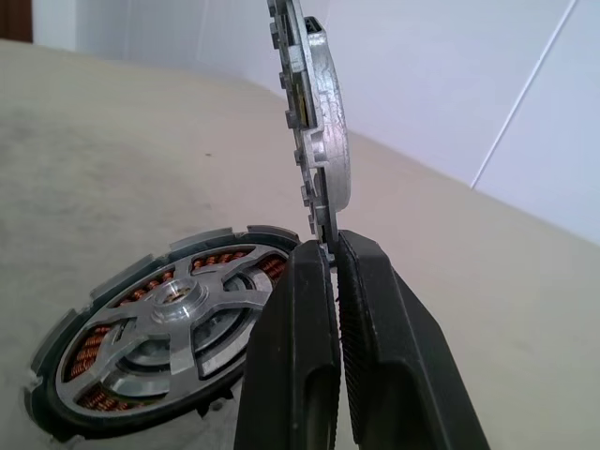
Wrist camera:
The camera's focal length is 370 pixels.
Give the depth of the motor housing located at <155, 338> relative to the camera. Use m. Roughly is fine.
roughly 0.12 m
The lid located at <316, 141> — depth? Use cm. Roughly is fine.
roughly 9 cm
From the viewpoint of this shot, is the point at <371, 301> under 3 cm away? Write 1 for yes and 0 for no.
0
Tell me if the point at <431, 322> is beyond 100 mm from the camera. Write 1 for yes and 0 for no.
0
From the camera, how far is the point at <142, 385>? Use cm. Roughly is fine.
roughly 11 cm
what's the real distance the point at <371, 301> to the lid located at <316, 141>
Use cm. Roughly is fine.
roughly 4 cm
